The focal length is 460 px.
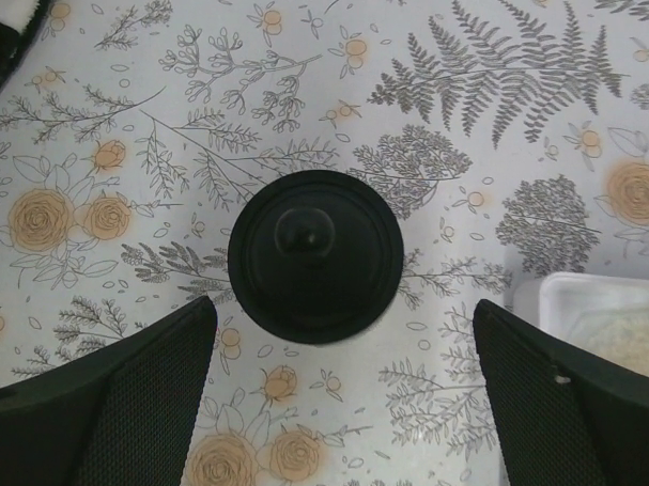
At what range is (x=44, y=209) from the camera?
0.286 meters

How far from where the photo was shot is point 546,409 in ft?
0.304

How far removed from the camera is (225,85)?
29.2 cm

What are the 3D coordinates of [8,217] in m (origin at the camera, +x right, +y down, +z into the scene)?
(-0.190, -0.015, 0.286)

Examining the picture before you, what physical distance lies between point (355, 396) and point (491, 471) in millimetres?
84

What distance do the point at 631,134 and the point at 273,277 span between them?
246 millimetres

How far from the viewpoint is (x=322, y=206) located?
0.158 metres

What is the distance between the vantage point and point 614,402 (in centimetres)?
6.9

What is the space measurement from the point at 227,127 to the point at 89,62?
101mm

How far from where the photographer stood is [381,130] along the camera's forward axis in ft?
0.917

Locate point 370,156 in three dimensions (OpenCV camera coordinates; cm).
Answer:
(2.8, -5.2, 27.7)

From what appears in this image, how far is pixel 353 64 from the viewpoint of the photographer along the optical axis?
0.289 meters

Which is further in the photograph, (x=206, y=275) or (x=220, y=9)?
(x=220, y=9)

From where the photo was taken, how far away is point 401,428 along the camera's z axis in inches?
9.76

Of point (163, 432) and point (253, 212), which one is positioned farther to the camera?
point (253, 212)

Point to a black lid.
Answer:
(314, 269)

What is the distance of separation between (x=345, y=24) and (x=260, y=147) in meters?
0.098

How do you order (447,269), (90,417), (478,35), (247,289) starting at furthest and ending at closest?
1. (478,35)
2. (447,269)
3. (247,289)
4. (90,417)
